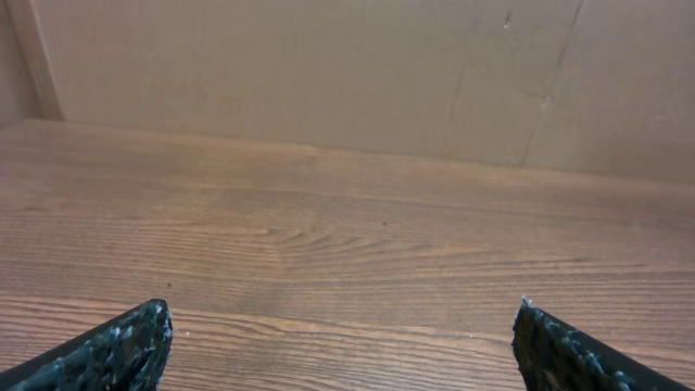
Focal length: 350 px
[INFO] further back: pixel (471, 102) or pixel (450, 326): pixel (471, 102)
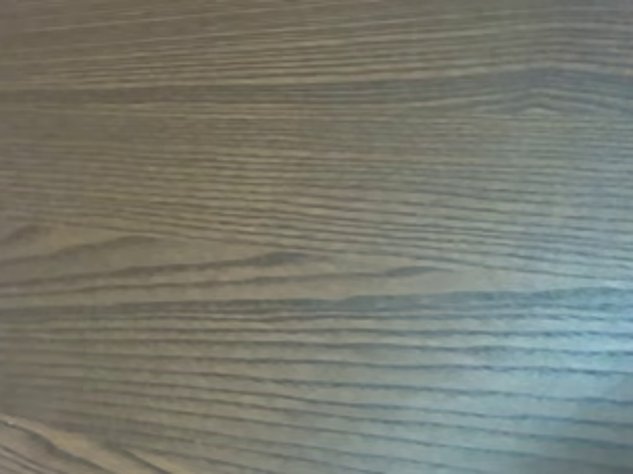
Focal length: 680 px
[INFO] further back: pixel (615, 387) or pixel (332, 200): pixel (332, 200)
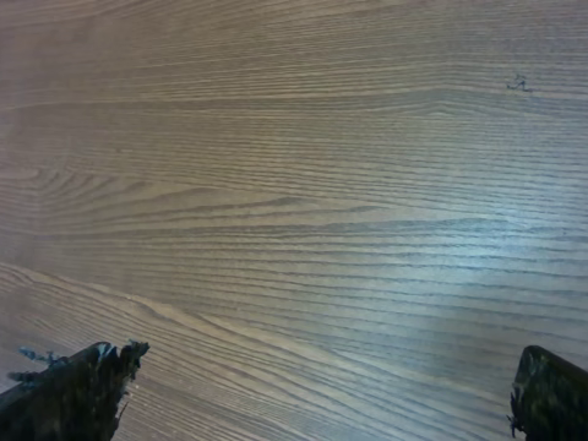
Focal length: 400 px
[INFO] further back: pixel (310, 74) or pixel (39, 72): pixel (39, 72)
